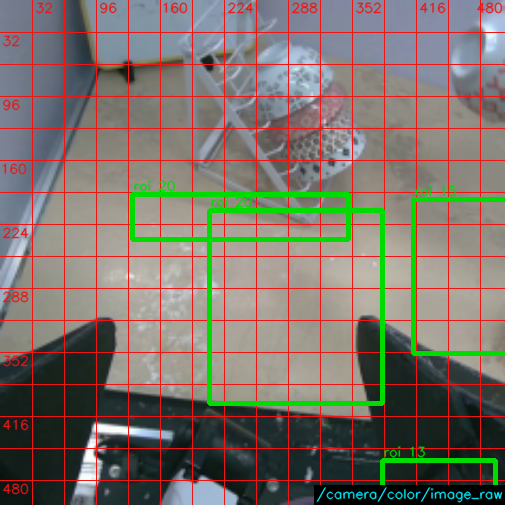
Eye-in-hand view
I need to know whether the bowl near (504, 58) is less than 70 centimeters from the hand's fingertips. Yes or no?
yes

